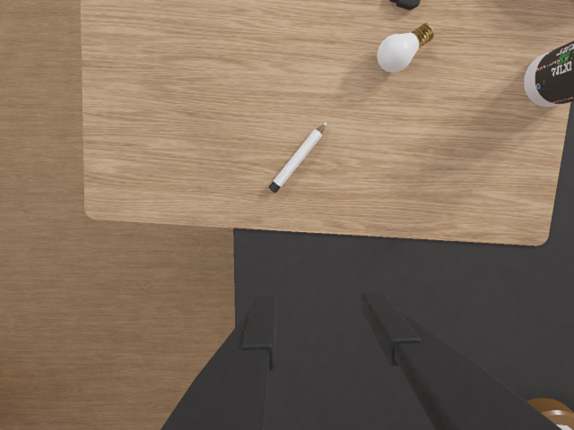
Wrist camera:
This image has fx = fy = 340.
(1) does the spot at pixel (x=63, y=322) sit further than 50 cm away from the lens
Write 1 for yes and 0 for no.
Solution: 1
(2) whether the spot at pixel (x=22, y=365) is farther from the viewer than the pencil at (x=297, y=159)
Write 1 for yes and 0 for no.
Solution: 1
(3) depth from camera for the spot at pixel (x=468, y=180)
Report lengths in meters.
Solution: 0.35 m
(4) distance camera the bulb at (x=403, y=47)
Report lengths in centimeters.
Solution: 30 cm
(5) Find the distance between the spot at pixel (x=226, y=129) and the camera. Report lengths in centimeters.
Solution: 34 cm
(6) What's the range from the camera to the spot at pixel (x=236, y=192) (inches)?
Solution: 14 in
